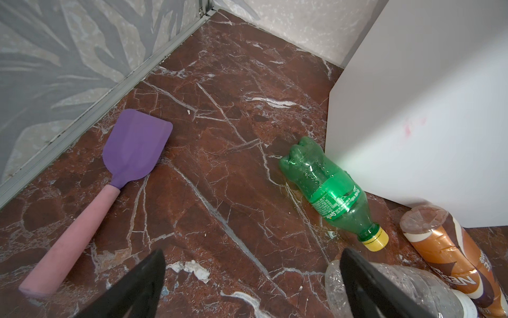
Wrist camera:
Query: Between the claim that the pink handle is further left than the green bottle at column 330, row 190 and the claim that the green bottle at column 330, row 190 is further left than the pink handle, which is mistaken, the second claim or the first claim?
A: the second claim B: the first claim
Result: A: the second claim
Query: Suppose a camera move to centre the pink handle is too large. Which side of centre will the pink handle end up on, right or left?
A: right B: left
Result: A: right
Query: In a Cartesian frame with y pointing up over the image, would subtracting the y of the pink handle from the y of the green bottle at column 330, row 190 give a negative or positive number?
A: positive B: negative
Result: A: positive
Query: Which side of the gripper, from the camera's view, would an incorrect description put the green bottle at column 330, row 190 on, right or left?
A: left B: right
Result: A: left
